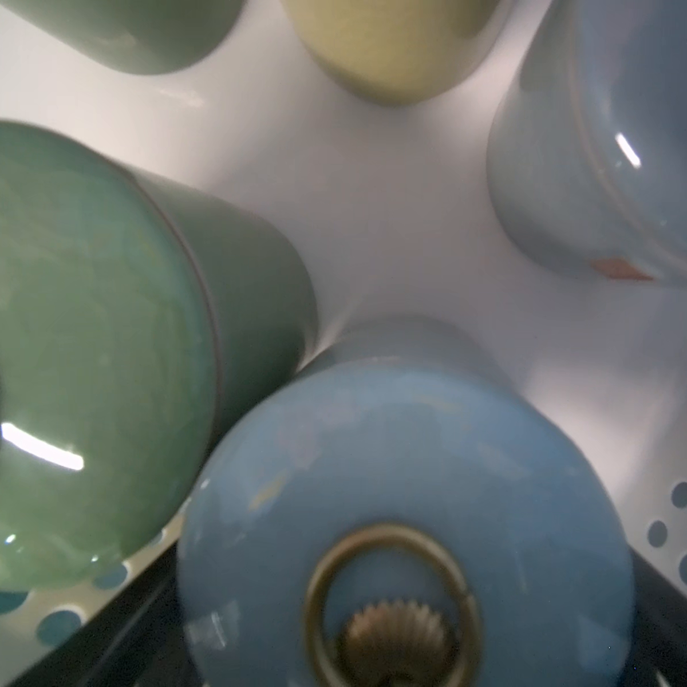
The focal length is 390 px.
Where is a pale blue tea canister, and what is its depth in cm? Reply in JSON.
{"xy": [403, 545], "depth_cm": 5.4}
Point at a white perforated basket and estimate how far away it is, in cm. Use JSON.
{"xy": [628, 359], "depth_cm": 14.6}
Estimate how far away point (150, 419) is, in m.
0.062
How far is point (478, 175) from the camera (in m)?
0.139
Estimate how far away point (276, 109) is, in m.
0.139
